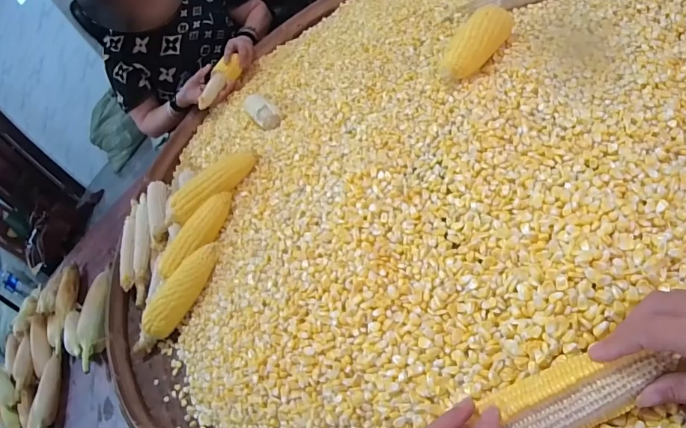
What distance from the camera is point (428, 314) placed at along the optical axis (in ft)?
1.474

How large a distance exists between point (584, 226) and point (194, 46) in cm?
112.7

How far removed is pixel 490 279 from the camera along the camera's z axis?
42.5cm

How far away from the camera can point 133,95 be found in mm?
1203

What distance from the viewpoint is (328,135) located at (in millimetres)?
736

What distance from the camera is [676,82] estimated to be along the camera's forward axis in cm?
42.3

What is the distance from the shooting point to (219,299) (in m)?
0.669

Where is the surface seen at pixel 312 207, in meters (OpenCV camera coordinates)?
(-0.043, -0.010, 0.643)

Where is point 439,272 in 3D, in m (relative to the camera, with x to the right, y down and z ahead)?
(0.101, 0.061, 0.470)

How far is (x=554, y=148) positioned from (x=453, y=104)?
0.171 m

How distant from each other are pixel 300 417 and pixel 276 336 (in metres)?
0.109

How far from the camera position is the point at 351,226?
0.573m

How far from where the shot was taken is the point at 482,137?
1.765 feet

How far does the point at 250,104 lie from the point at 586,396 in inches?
32.65

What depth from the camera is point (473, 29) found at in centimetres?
60.6

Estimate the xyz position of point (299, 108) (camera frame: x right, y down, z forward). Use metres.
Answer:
(-0.088, -0.194, 0.845)
